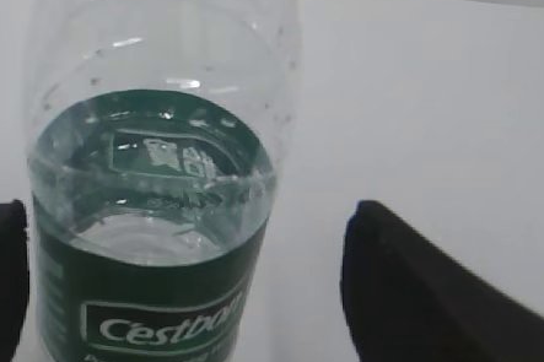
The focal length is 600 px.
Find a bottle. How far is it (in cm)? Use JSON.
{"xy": [163, 52], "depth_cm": 32.9}
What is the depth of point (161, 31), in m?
0.347
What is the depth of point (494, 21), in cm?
39.2
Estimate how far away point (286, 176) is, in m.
0.259
